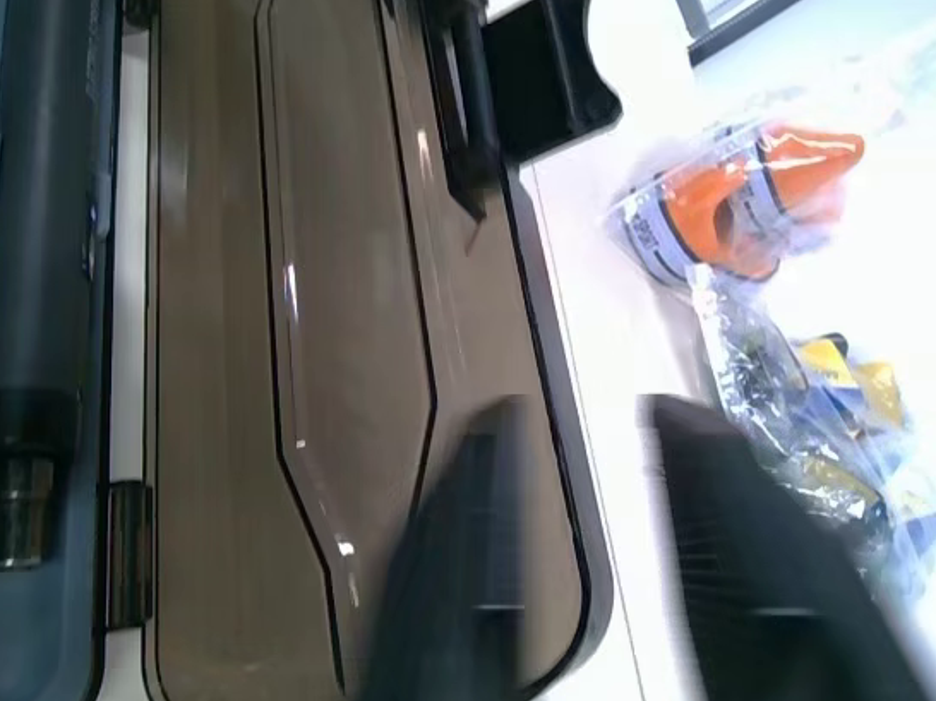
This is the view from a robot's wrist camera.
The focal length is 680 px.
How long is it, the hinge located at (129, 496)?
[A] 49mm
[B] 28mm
[B] 28mm
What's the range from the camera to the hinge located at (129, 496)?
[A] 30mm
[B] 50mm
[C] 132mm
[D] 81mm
[C] 132mm
